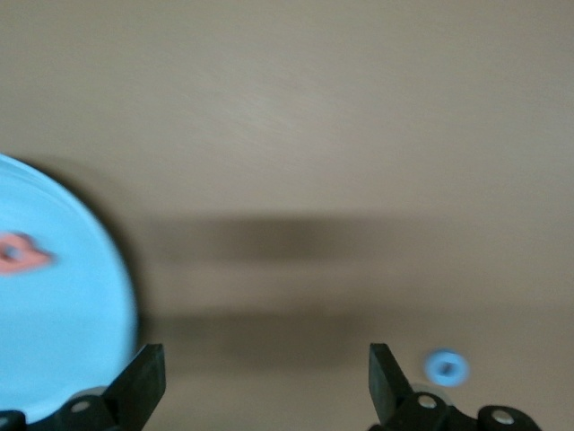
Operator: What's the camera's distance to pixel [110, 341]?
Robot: The depth is 21.6cm.
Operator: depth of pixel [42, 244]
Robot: I'd estimate 21.7cm.
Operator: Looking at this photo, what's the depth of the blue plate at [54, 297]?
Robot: Somewhere near 22.0cm.
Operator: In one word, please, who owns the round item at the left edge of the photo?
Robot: Unknown
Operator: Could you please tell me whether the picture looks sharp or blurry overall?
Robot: Rather blurry overall
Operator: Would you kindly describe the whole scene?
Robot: A plain beige-brown surface fills most of the view, with soft dark shadows across its middle. At the left is a light blue, round, plate-like object with a small pinkish-red item on it, and a small blue ring lies at the lower right. Two black gripper fingers reach in from the bottom of the frame.
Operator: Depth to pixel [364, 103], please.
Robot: Looks like 22.3cm.
